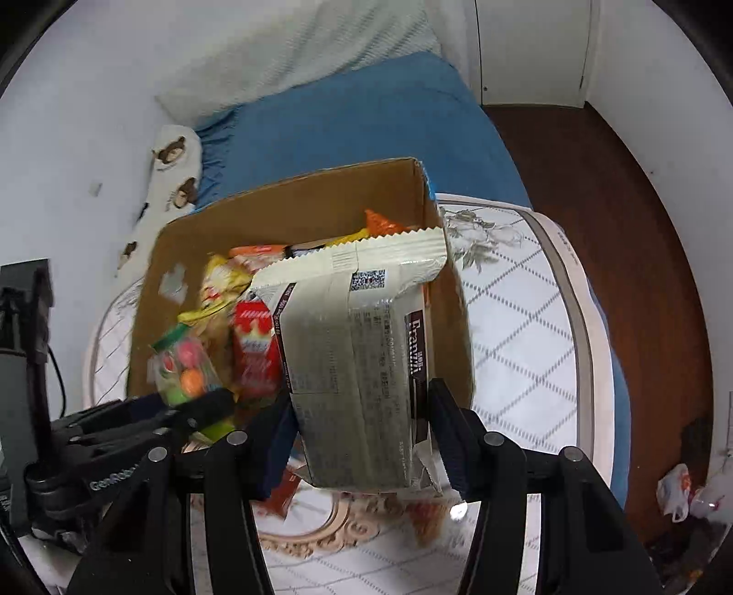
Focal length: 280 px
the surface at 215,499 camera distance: 50 mm.
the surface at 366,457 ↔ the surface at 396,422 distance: 21 mm.
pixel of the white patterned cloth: 517,330
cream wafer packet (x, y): 358,357
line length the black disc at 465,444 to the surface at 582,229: Can't see any black disc.
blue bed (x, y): 358,123
